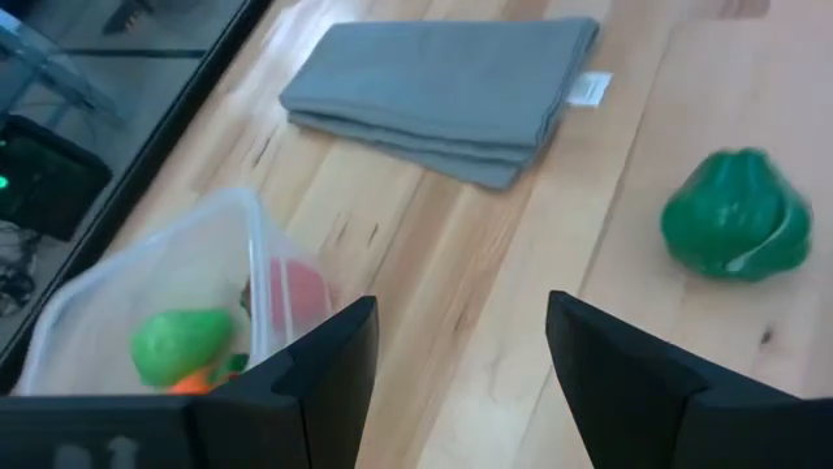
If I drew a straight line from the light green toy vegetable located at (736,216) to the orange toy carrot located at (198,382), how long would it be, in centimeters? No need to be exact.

31 cm

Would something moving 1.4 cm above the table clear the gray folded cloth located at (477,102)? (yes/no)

no

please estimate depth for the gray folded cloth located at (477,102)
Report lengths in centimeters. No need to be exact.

28 cm

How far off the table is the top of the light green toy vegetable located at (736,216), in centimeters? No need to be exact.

4 cm

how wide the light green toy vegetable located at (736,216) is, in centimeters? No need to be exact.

5 cm

